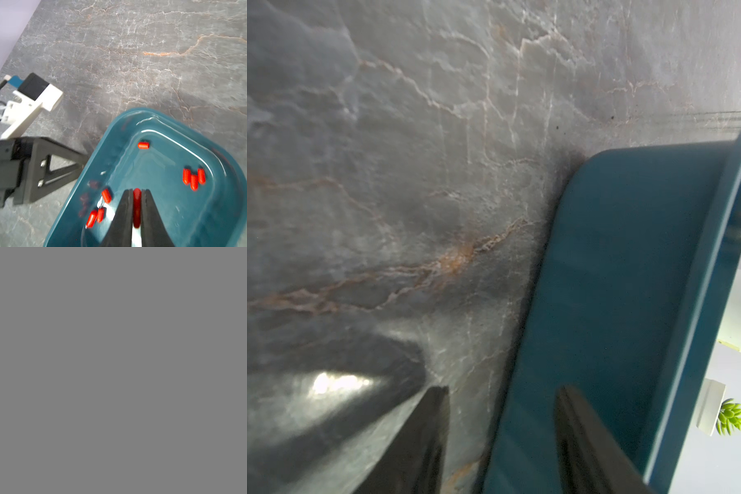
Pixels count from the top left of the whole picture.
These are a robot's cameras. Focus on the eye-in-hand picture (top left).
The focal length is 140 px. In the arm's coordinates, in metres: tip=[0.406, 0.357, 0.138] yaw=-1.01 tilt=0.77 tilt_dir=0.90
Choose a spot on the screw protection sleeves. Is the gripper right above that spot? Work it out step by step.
Screw protection sleeves: pixel (137, 198)
Where the gripper would land: (135, 199)
Error right in the picture ≈ 0.004 m
Error up in the picture ≈ 0.002 m
Picture right, in the arm's axes = (cos(yaw), sin(yaw)) = (cos(-1.01), sin(-1.01)) = (0.532, -0.847)
Picture up, in the arm's axes = (-sin(yaw), cos(yaw)) = (0.847, 0.532)
Move = error right × picture right + error up × picture up = 0.004 × (0.532, -0.847) + 0.002 × (0.847, 0.532) = (0.004, -0.002) m
New position = tip + move = (0.406, 0.357) + (0.004, -0.002) = (0.410, 0.355) m
Length of the move = √(0.004² + (-0.002)²) = 0.004 m
Lined up (within 0.02 m)? 0.004 < 0.02, so yes
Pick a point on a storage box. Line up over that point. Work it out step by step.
Storage box: pixel (238, 188)
Where the gripper would land: (135, 199)
Error right in the picture ≈ 0.081 m
Error up in the picture ≈ 0.000 m
Picture right, in the arm's axes = (cos(yaw), sin(yaw)) = (cos(-1.01), sin(-1.01)) = (0.532, -0.847)
Picture up, in the arm's axes = (-sin(yaw), cos(yaw)) = (0.847, 0.532)
Move = error right × picture right + error up × picture up = 0.081 × (0.532, -0.847) + 0.000 × (0.847, 0.532) = (0.043, -0.069) m
New position = tip + move = (0.406, 0.357) + (0.043, -0.069) = (0.449, 0.288) m
Length of the move = √(0.043² + (-0.069)²) = 0.081 m
Lined up before the move (within 0.02 m)? 0.081 ≥ 0.02, so no
